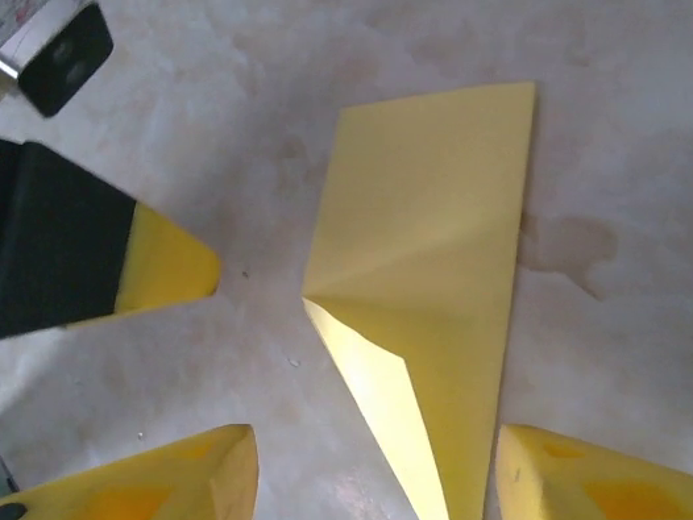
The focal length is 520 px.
the spot at pixel (96, 364) depth (from camera) - 12.5 in.
the spot at pixel (84, 198) camera range - 6.2 in.
measured distance the spot at pixel (84, 198) to the spot at pixel (96, 364) - 7.6 in.
closest to lens, the spot at pixel (240, 470) or the spot at pixel (626, 331) - The spot at pixel (240, 470).
the spot at pixel (386, 485) camera range - 8.1 in.
the spot at pixel (543, 67) camera depth - 8.3 in.
distance from camera to the spot at pixel (586, 244) - 7.3 in.
